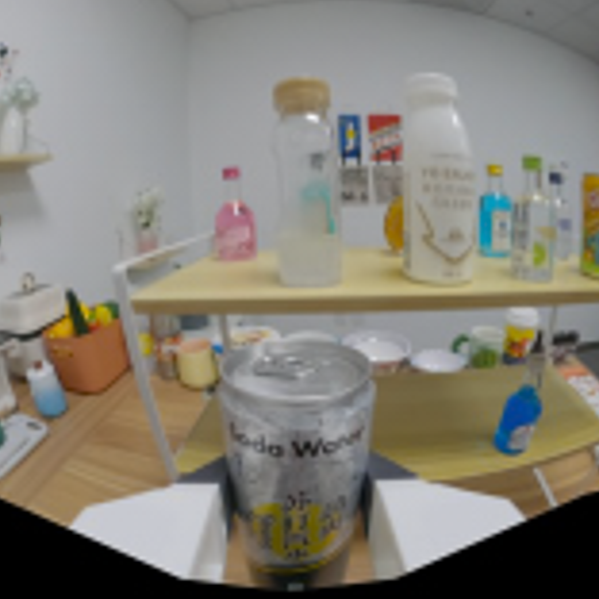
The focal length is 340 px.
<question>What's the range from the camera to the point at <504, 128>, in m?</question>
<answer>The camera is separated from the point at <504, 128> by 1.663 meters.</answer>
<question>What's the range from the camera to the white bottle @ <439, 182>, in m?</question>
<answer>The camera is separated from the white bottle @ <439, 182> by 0.191 meters.</answer>
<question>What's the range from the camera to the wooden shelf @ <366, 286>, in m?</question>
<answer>The camera is separated from the wooden shelf @ <366, 286> by 0.222 meters.</answer>
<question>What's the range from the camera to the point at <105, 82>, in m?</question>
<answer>The camera is separated from the point at <105, 82> by 1.014 meters.</answer>
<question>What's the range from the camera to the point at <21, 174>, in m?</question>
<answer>The camera is separated from the point at <21, 174> by 0.696 meters.</answer>
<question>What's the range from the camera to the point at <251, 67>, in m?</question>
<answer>The camera is separated from the point at <251, 67> by 1.736 meters.</answer>
